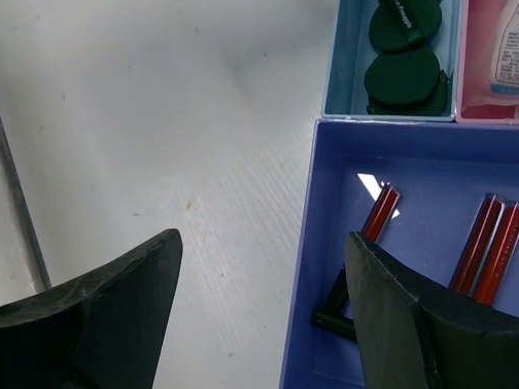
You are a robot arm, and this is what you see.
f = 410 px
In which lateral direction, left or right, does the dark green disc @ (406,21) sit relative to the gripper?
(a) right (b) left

a

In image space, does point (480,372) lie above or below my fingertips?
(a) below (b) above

a

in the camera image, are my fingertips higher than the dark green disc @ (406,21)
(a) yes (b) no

b

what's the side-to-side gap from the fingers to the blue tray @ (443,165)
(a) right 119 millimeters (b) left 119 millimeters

a

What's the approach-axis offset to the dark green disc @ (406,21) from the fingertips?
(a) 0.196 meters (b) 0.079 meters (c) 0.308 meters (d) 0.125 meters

a

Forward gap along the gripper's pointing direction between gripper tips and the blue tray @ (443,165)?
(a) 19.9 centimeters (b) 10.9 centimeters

b

